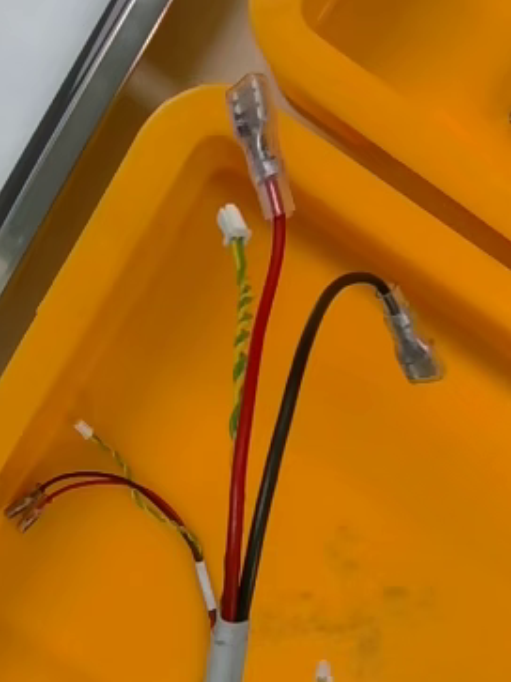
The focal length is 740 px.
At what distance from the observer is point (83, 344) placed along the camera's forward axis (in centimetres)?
24.4

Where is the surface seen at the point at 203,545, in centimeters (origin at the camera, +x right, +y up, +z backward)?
(-2.3, -8.9, -31.7)

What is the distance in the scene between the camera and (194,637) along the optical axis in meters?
0.325

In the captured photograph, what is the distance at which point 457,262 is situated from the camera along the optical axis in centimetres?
23.3

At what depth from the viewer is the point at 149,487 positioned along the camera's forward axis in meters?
0.313

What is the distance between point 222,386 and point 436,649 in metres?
0.155

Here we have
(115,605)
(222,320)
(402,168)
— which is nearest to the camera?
(402,168)

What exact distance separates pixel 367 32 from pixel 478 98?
0.047 metres

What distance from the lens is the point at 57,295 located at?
0.233 metres

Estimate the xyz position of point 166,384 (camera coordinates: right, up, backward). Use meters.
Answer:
(-0.037, -0.018, -0.305)

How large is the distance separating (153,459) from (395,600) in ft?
0.407

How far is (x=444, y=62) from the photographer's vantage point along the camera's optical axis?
0.284 m

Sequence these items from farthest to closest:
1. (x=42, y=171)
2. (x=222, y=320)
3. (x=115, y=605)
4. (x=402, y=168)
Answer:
(x=115, y=605)
(x=222, y=320)
(x=42, y=171)
(x=402, y=168)

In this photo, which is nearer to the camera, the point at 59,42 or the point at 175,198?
the point at 175,198

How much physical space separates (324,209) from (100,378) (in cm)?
12.1

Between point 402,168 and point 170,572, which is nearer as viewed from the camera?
point 402,168

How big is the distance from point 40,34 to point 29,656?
0.869ft

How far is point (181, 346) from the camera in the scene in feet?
0.994

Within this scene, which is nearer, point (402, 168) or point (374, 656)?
point (402, 168)

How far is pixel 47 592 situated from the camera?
0.321 metres

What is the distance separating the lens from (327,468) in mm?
312

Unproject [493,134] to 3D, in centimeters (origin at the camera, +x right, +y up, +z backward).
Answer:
(8.8, 7.7, -28.8)

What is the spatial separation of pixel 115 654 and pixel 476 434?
0.617 feet
